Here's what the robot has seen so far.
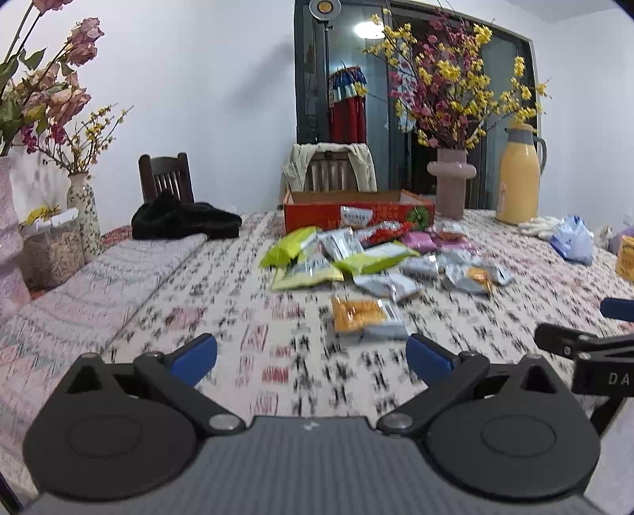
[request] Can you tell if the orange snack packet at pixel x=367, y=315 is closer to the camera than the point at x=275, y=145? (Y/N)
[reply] Y
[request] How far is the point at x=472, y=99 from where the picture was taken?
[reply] 0.62 metres
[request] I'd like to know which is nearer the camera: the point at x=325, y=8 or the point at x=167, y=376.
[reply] the point at x=167, y=376
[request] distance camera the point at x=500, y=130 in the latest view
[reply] 2.06 metres
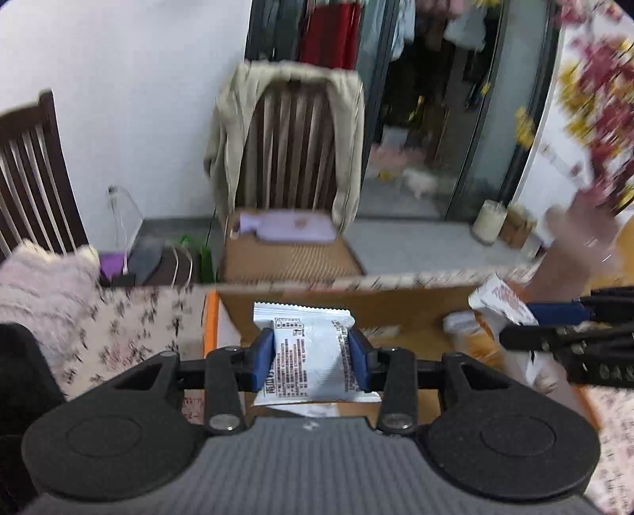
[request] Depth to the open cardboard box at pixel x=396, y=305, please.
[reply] 0.27 metres
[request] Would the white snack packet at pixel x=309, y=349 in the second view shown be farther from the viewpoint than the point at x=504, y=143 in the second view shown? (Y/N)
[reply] N
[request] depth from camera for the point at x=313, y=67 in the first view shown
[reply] 1.86 metres
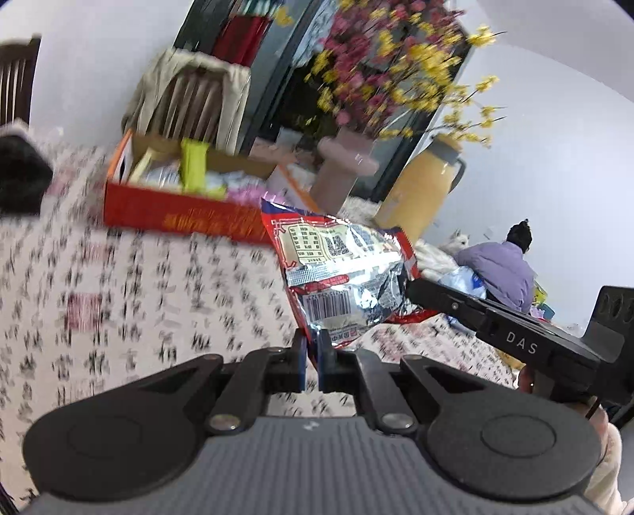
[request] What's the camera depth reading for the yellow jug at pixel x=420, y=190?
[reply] 0.68 metres
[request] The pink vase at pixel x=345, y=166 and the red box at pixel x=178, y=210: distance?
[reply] 0.38 metres
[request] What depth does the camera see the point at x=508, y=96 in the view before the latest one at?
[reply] 1.57 metres
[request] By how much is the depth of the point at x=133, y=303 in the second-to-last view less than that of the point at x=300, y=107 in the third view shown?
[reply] 3.15 metres
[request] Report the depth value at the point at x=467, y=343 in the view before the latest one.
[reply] 0.28 metres
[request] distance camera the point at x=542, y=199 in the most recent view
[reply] 1.91 metres
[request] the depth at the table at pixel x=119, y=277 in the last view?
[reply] 0.27 metres
